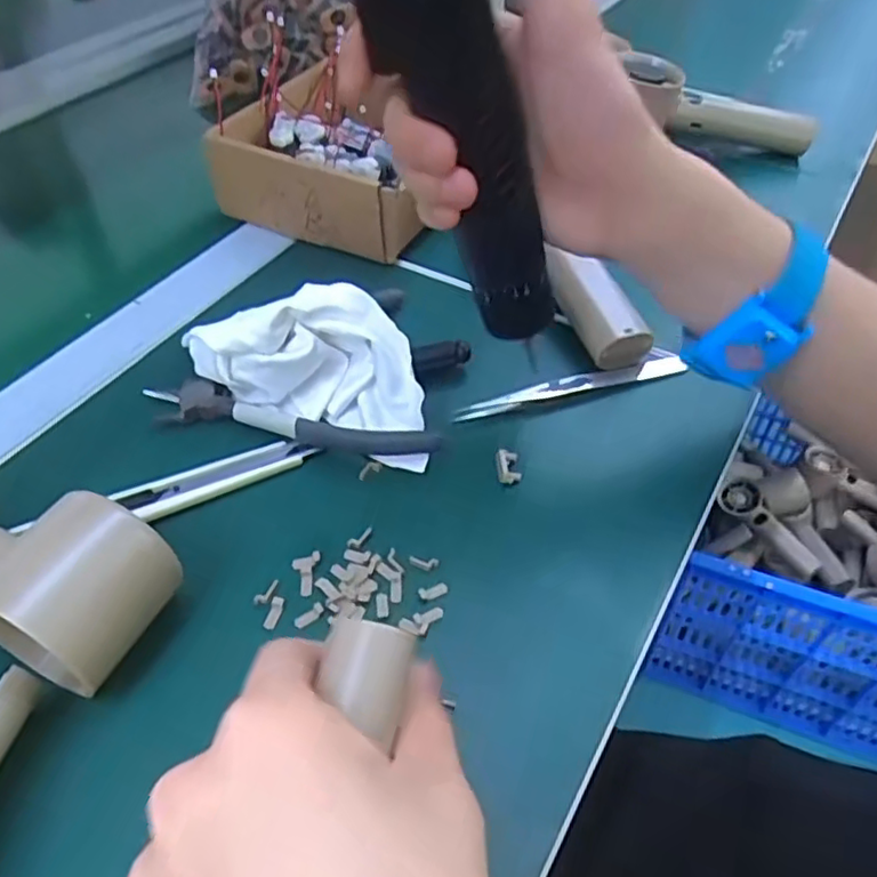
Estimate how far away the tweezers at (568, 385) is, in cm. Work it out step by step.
Edge pixels: (453, 414), (679, 357)
True size parallel to the image plane ≈ 12.1 cm
Size in pixels = √((679 − 453)² + (414 − 357)²) = 233 px
Focal length ≈ 710 px
Distance = focal length × true size ÷ size in pixels = 710 × 12.1 ÷ 233 = 36.9 cm
